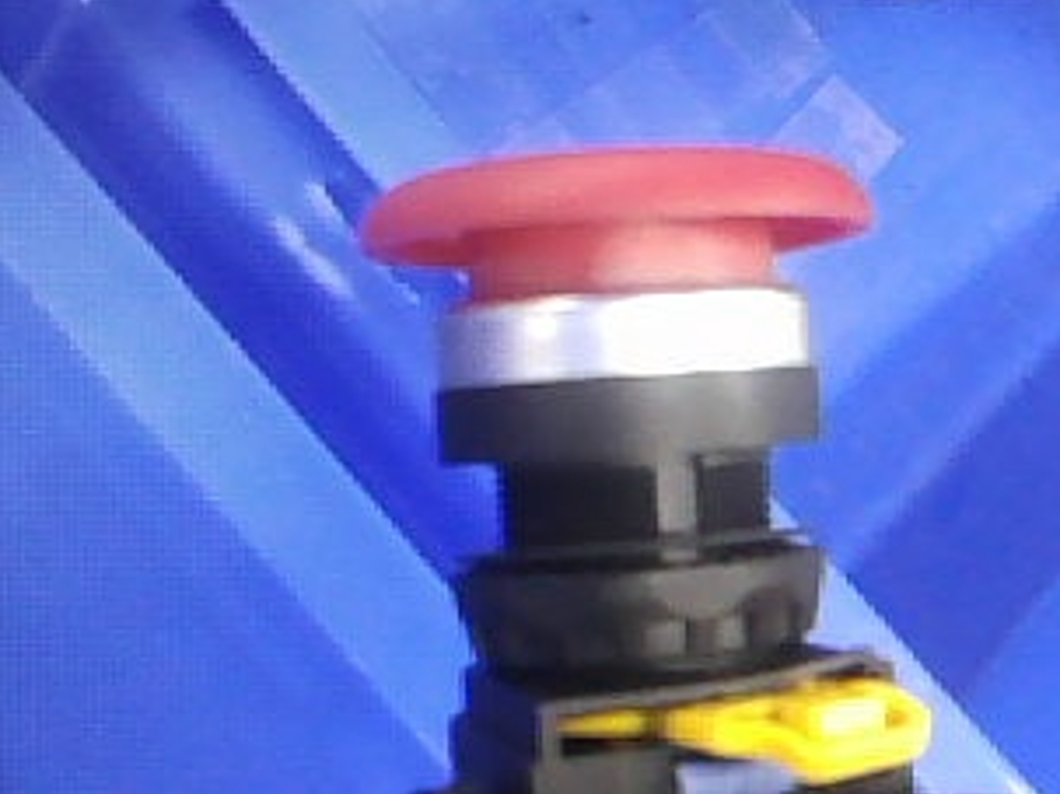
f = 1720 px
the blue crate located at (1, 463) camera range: 223 mm
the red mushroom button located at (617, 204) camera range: 110 mm
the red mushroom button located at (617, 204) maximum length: 34 mm
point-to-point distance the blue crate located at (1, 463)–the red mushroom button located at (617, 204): 142 mm
